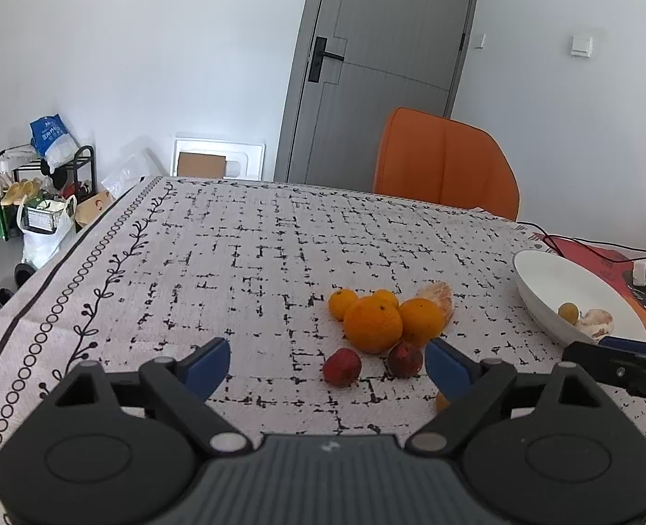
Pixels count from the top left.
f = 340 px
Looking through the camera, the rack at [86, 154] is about 1401 mm away.
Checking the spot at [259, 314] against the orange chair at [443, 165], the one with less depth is the spot at [259, 314].
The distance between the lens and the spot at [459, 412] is 68 mm.
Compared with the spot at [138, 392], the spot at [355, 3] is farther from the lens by 1223 mm.
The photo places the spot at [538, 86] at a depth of 1030 mm.
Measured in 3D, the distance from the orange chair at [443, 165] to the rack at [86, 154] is 1671 mm.
